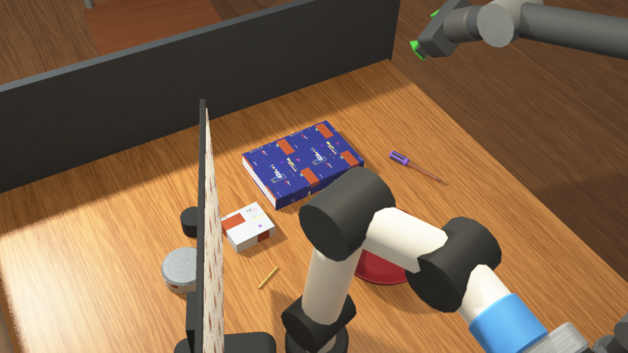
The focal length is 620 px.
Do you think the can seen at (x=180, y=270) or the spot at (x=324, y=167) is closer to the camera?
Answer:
the can seen at (x=180, y=270)
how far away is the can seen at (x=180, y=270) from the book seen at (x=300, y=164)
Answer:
0.34m
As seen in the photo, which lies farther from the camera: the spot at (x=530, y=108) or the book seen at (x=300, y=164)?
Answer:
the spot at (x=530, y=108)
